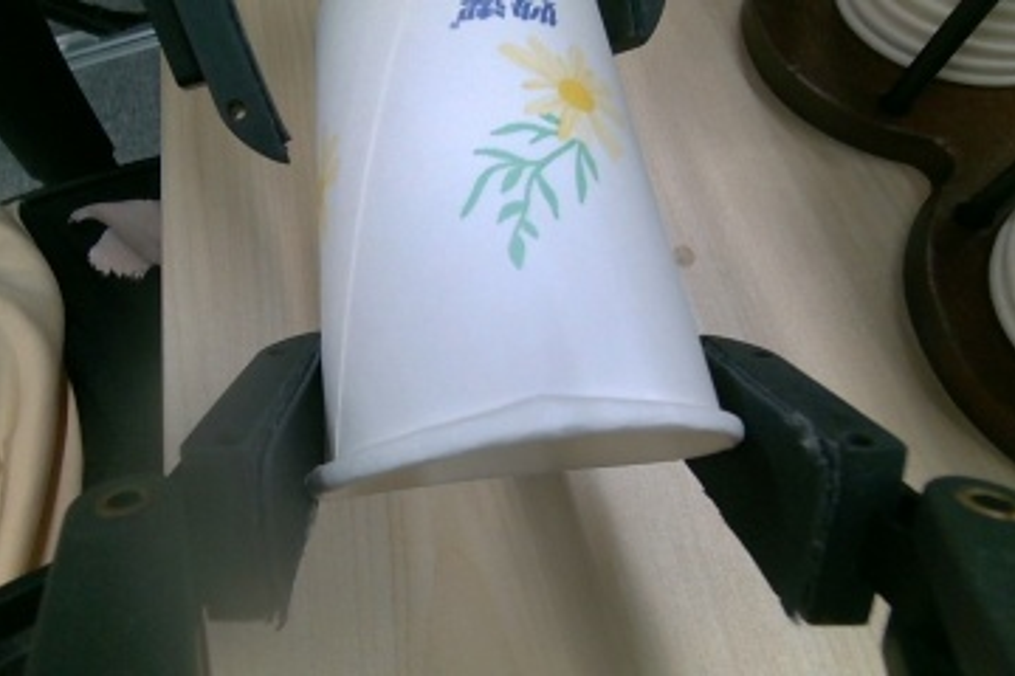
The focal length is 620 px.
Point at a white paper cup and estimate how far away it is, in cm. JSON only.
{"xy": [517, 361], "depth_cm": 5.8}
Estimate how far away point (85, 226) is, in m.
0.29
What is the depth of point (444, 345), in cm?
6.0
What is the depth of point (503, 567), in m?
0.14
